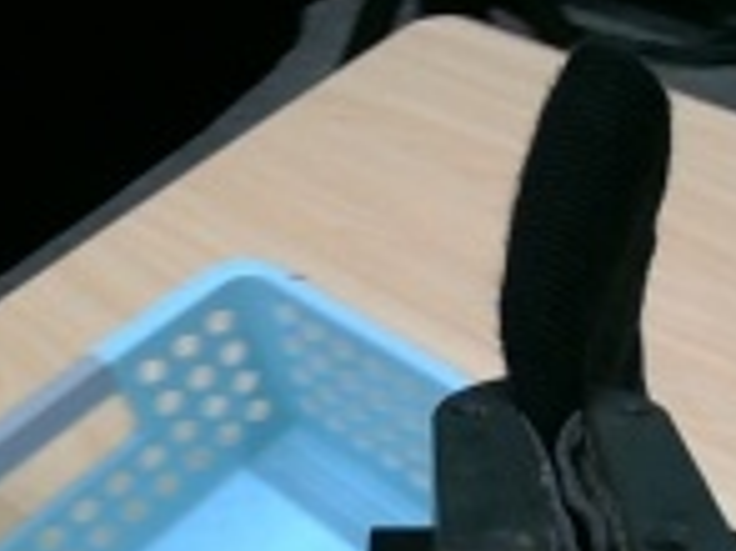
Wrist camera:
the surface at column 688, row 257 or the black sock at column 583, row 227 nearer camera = The black sock at column 583, row 227.
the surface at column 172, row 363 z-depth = 38.4 centimeters.
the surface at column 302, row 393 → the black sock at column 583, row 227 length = 32.1 centimeters.
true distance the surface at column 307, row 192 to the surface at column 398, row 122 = 6.8 centimeters.
